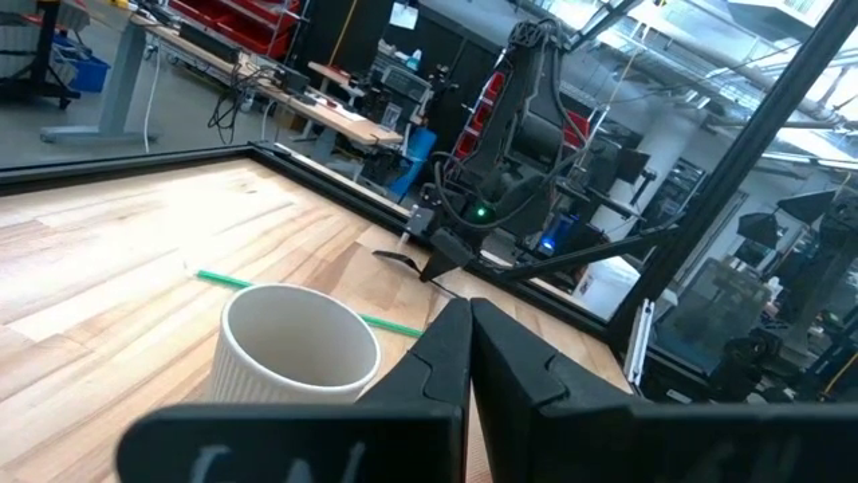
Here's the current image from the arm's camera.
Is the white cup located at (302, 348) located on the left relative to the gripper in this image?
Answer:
Yes.
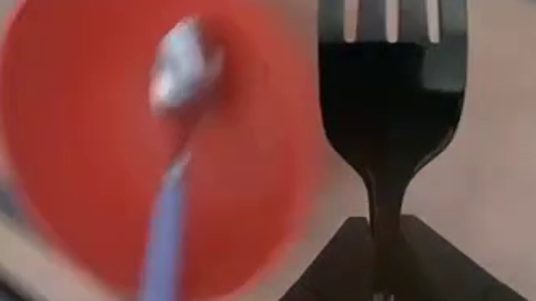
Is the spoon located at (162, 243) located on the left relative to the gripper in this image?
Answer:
Yes.
